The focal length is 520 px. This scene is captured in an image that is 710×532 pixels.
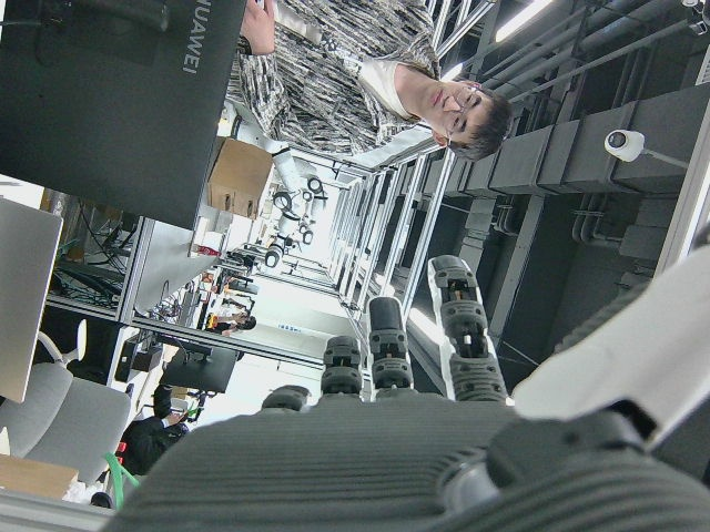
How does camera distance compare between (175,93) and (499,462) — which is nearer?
(499,462)

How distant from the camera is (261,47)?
1.143m

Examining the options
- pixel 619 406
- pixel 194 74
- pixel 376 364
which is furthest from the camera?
pixel 194 74

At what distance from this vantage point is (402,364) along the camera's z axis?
0.742 feet

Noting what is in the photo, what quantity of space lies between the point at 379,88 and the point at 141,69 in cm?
75.2

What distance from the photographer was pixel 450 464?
10.2cm

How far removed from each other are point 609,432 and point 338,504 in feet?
0.172

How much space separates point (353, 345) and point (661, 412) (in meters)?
0.144

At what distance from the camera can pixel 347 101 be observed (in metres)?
1.400

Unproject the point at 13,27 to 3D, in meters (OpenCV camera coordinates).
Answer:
(-0.456, -0.324, 0.679)

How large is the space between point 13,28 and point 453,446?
0.828m

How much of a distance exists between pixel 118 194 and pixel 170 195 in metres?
0.076

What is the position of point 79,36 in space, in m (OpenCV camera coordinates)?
(-0.370, -0.313, 0.684)

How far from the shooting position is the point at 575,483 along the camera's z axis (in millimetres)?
93

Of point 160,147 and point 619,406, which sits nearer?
point 619,406

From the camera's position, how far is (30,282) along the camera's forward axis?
2.735 ft

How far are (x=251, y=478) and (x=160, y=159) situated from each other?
0.718 m

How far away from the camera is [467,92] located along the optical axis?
48.50 inches

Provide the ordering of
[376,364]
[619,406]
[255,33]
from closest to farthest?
[619,406] → [376,364] → [255,33]

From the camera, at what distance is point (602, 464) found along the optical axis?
94mm

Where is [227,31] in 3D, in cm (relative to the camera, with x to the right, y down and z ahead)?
(-17.2, -31.9, 68.7)

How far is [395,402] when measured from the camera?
0.402 ft

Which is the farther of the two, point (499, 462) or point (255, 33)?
point (255, 33)
